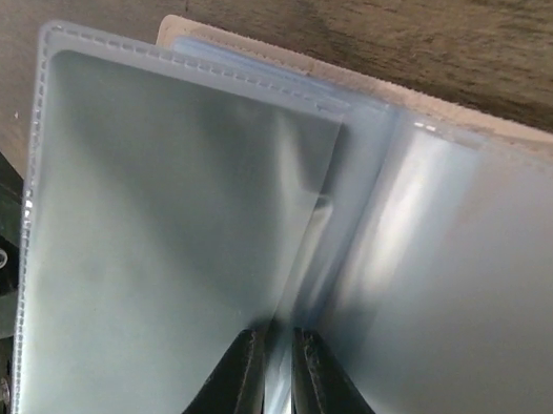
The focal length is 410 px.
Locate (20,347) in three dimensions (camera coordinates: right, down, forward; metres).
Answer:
(-0.054, 0.029, 0.085)

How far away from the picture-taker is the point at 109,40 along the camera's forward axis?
67 mm

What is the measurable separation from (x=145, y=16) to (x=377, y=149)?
0.342 feet

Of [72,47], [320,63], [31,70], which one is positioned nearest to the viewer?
[72,47]

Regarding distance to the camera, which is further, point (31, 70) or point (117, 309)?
point (31, 70)

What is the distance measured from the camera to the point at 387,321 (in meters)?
0.081

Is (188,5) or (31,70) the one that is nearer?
(188,5)

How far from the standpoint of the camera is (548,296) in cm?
6.5

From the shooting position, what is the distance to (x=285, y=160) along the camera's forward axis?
3.19 inches

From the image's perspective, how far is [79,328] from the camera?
0.275 ft

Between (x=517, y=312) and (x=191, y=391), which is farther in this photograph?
(x=191, y=391)

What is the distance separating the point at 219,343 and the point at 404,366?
0.129 ft

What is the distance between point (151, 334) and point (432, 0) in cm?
8.7

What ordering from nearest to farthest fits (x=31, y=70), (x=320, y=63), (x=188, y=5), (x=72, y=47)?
(x=72, y=47), (x=320, y=63), (x=188, y=5), (x=31, y=70)

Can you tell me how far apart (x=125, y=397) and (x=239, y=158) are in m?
0.061

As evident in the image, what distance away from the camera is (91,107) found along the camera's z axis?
2.72 inches

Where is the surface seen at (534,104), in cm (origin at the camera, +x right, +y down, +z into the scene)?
(4.2, -1.7, 6.6)

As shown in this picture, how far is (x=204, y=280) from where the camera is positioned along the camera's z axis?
3.35 inches

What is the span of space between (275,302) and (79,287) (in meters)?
0.041

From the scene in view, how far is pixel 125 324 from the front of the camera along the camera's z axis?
85mm

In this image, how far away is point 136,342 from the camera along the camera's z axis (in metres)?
0.087

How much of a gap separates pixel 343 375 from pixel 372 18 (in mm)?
70

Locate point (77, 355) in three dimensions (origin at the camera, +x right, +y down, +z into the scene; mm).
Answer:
(-42, 32, 86)
